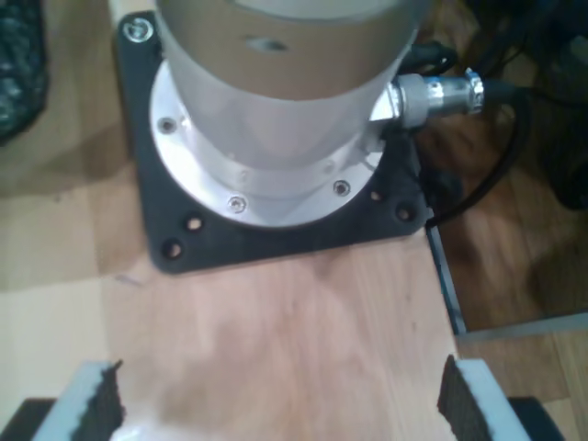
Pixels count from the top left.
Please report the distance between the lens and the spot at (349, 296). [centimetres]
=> Relative to the camera, the spot at (349, 296) sits at a depth of 29.5 centimetres.
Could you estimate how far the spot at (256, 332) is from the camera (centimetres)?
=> The depth of the spot at (256, 332) is 28.6 centimetres.
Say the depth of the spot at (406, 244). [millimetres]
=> The distance between the lens and the spot at (406, 244) is 305 millimetres.
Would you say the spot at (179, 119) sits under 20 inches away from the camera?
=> yes
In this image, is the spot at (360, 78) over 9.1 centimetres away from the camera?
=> yes
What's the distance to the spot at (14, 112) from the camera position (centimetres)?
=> From where the picture was taken, the spot at (14, 112) is about 20.7 centimetres away.
